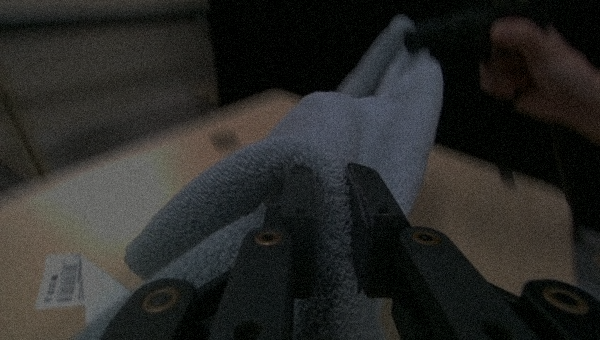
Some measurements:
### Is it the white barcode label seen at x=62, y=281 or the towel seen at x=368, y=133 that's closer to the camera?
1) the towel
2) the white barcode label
1)

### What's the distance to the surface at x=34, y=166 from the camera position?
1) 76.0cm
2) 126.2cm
2)

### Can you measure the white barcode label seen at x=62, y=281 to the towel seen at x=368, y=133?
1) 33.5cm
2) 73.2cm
1)

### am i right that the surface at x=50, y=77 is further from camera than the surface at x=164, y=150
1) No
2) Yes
2)

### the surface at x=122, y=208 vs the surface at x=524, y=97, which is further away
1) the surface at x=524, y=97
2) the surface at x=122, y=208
2)

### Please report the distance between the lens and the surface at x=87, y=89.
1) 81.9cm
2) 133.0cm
2)

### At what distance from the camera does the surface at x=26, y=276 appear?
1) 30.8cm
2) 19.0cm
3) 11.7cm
1)

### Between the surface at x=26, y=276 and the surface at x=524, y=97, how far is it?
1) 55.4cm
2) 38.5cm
1)

